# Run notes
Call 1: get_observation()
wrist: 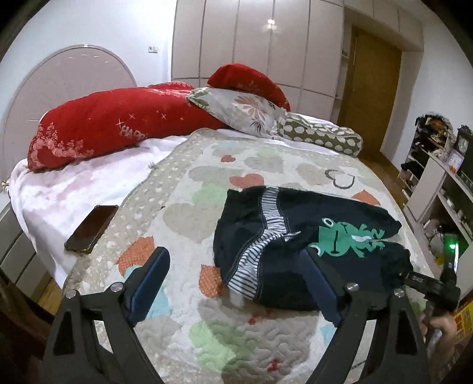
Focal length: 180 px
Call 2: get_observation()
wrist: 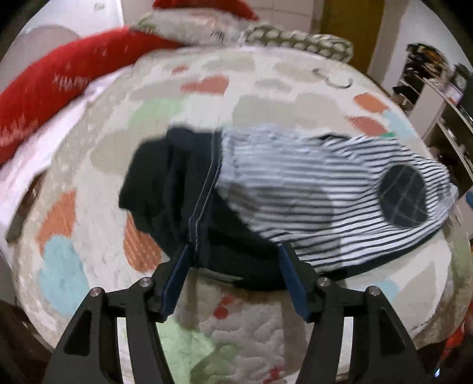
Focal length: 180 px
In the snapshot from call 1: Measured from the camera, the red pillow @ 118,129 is 543 millimetres away.
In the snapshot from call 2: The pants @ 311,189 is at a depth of 142 millimetres.
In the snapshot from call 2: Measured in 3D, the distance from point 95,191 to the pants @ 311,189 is 227 millimetres.
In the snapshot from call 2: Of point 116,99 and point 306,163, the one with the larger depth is point 116,99.
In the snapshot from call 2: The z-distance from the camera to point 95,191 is 167 millimetres.
